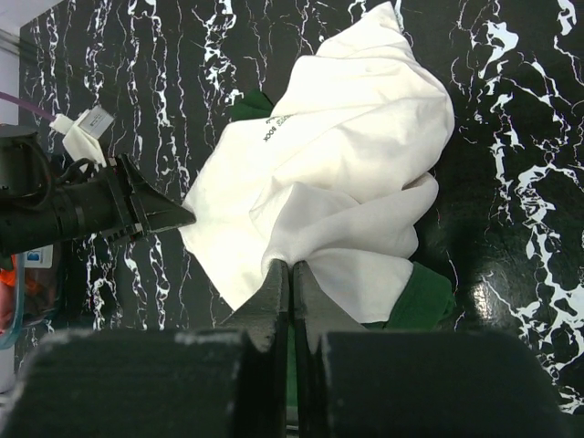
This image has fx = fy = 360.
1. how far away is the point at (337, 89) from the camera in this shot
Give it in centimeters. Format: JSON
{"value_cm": 37.7}
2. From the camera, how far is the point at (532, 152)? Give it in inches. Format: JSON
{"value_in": 12.8}
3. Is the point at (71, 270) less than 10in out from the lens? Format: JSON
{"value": false}
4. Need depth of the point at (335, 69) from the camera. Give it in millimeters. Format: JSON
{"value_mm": 384}
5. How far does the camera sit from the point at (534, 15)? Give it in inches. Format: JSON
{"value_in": 13.2}
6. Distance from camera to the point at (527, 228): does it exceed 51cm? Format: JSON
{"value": false}
